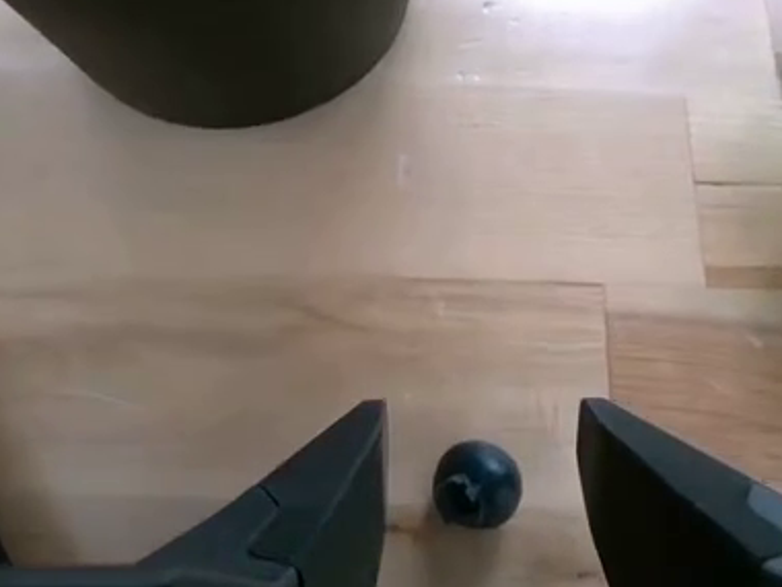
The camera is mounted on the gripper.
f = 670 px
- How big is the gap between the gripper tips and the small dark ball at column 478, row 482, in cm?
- 1.1 cm
